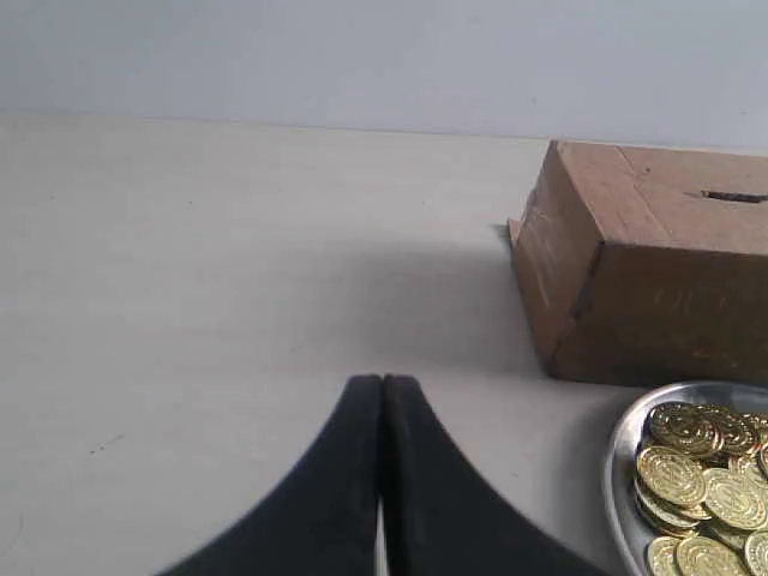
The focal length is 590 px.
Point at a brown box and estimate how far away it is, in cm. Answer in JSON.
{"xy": [641, 246], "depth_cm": 31.3}
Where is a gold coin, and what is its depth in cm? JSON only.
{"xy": [735, 501], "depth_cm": 30.1}
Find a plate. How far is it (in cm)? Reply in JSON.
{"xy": [633, 534], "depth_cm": 28.8}
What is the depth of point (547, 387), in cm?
36.8
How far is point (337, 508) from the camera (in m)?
0.072
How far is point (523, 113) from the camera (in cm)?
67.9
